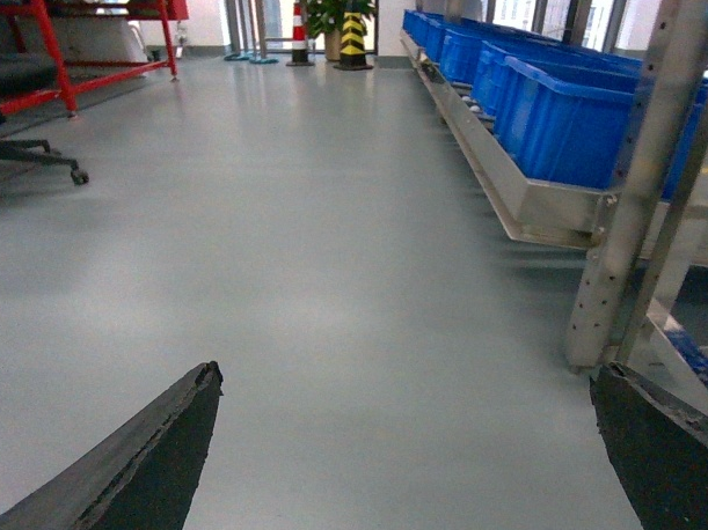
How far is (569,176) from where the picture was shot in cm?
79.0

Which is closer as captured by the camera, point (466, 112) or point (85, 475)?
point (85, 475)

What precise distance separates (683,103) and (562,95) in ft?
0.546

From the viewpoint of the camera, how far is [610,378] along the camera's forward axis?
9.2 centimetres

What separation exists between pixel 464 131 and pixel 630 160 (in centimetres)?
58.9

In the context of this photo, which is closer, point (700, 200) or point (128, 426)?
point (128, 426)

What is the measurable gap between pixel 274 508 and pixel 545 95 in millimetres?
782

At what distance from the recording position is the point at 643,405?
81 millimetres

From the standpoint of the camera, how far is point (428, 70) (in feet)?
6.610

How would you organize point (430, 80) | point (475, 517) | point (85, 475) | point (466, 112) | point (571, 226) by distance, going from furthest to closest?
point (430, 80)
point (466, 112)
point (571, 226)
point (475, 517)
point (85, 475)

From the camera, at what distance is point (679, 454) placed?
7.3 centimetres

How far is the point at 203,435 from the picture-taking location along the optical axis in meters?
0.094

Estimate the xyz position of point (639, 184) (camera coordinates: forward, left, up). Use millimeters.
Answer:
(684, -424, 120)

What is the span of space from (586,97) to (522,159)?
0.166m

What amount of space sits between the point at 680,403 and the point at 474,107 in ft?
4.377

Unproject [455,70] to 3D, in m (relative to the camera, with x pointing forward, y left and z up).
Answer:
(1.556, -0.341, 0.653)

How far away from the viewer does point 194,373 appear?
0.314 ft

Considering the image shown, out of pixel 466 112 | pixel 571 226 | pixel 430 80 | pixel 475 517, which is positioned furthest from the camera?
pixel 430 80

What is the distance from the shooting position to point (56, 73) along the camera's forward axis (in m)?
1.716

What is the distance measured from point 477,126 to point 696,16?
53.1 cm

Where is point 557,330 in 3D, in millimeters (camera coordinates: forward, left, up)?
(1006, -445, -144)

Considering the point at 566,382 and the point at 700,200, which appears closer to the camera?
the point at 700,200

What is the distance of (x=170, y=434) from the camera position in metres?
0.082
